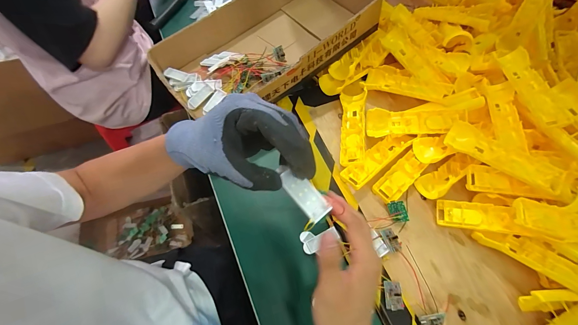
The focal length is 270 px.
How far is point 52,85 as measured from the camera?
664 mm

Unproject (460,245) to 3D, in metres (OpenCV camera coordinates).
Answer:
(0.270, 0.129, 0.418)

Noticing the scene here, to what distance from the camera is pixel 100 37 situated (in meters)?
0.526

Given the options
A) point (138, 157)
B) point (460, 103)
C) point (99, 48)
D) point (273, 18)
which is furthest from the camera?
point (273, 18)

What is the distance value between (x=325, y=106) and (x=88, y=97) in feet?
2.048

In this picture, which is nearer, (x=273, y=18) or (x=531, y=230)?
(x=531, y=230)

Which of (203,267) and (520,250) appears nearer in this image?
(520,250)

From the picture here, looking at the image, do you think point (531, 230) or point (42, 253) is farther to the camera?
point (531, 230)

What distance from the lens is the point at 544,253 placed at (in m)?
0.384

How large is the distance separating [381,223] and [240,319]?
0.998 feet

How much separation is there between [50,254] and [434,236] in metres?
0.497

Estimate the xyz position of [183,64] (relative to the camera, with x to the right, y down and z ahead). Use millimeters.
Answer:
(-222, -205, 558)

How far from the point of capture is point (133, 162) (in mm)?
325

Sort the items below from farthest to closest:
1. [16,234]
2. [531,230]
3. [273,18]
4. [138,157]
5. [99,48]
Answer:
[273,18] > [99,48] > [531,230] > [138,157] > [16,234]

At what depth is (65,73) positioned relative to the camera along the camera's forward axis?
0.615 metres

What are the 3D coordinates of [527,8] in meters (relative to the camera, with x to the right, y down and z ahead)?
(0.495, -0.320, 0.554)

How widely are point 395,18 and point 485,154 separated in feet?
1.038

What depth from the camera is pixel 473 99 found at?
45.9cm

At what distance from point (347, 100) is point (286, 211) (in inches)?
10.04

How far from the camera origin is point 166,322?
1.259 feet

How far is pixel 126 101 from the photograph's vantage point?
29.07 inches

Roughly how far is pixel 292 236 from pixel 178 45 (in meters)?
0.429

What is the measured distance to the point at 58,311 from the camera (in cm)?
26.5
